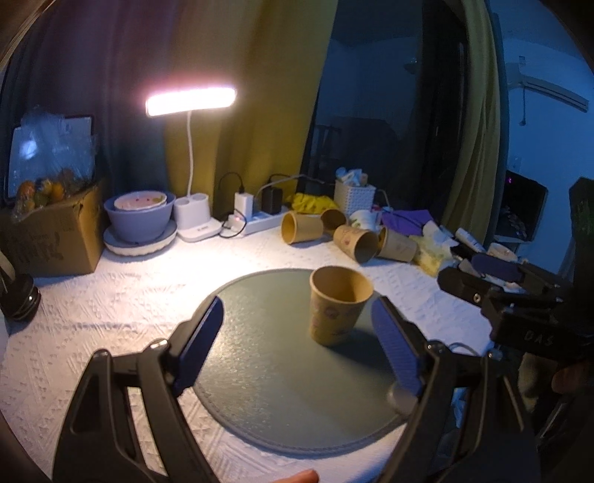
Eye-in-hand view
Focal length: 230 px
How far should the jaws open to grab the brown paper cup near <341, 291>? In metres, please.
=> I'd estimate 0.058 metres.
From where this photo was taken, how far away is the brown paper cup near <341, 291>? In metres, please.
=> The depth is 0.284 metres.
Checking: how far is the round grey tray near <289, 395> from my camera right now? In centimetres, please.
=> That's 19.2 centimetres.
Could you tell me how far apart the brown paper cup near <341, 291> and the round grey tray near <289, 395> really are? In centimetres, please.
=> approx 14.5 centimetres
